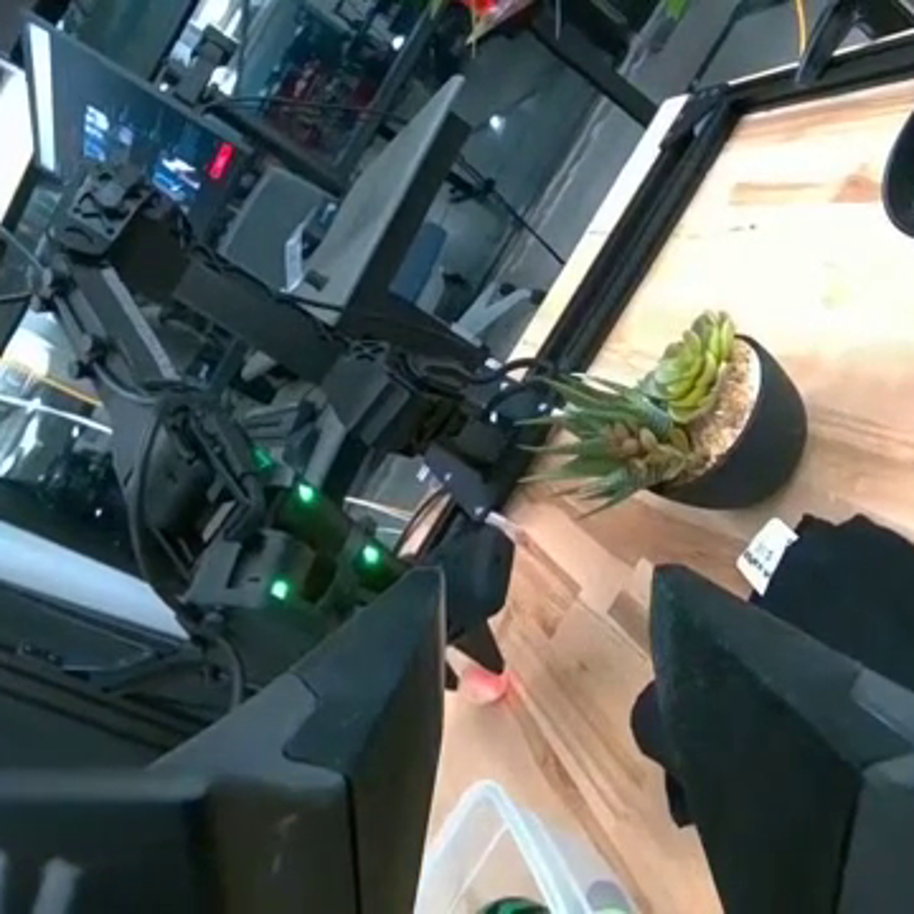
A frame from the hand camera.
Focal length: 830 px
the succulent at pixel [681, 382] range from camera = 459 millimetres.
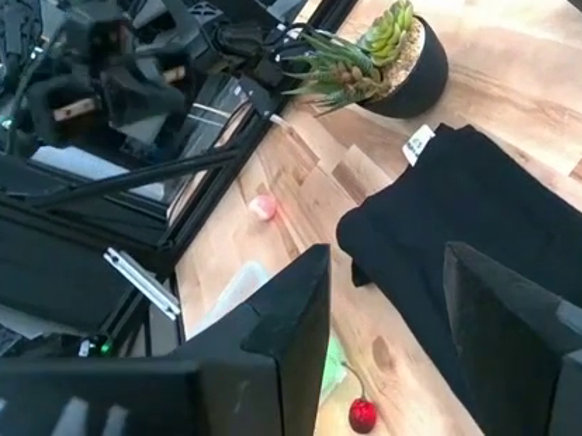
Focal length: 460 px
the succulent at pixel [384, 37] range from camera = 429 millimetres.
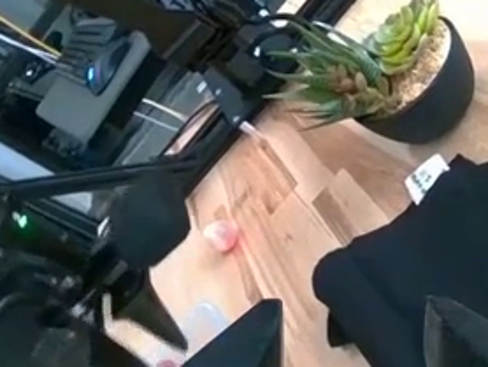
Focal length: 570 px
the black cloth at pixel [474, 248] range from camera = 365 millimetres.
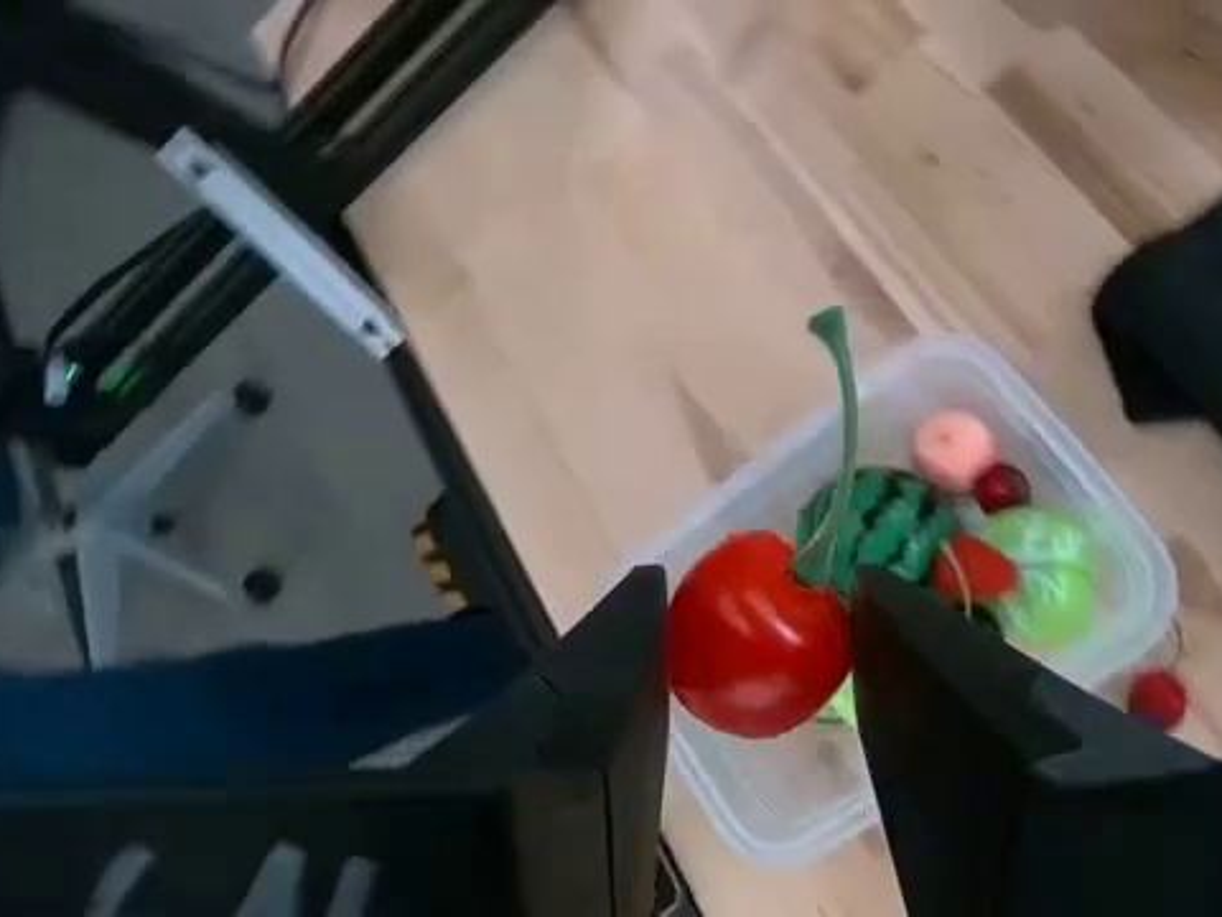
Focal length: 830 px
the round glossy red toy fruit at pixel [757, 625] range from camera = 98 millimetres.
